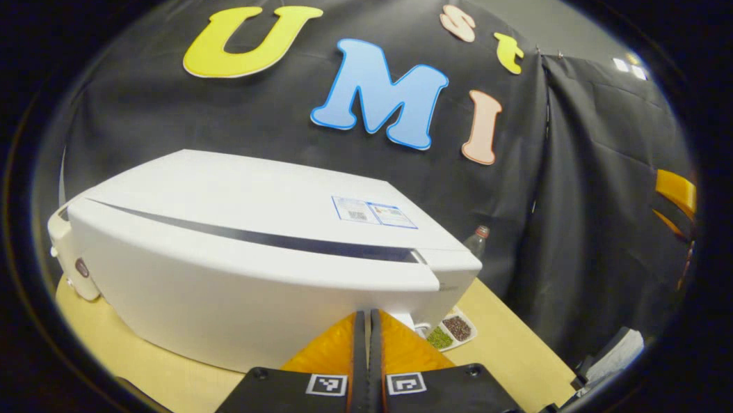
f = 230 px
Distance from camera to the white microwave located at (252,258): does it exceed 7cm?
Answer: Yes
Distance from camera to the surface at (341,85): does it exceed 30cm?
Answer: Yes
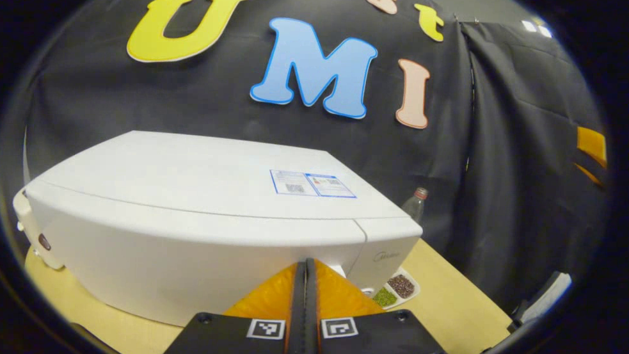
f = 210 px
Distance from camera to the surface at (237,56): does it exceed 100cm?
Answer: No
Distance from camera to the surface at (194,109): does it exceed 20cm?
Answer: Yes
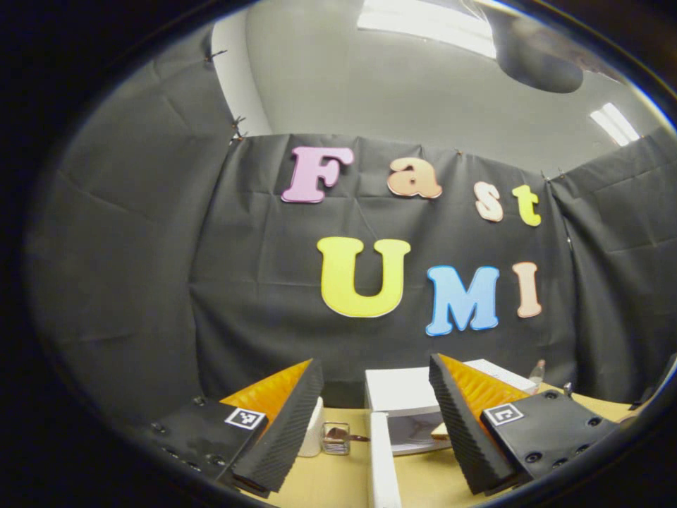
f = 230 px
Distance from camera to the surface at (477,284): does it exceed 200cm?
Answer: No
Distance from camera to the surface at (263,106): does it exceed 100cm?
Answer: Yes
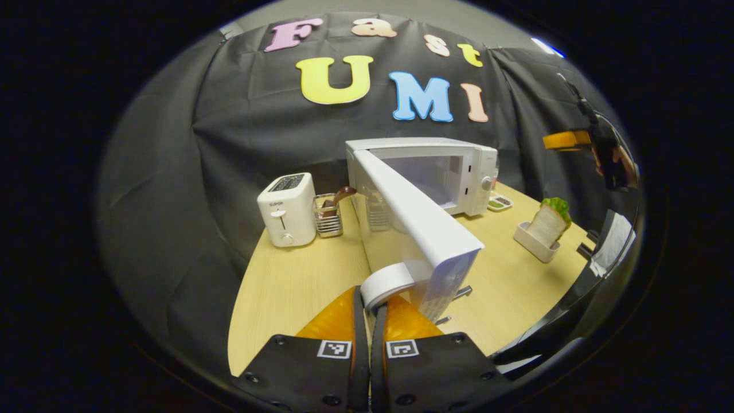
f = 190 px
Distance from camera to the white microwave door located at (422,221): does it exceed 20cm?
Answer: No
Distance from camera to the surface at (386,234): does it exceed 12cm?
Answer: Yes
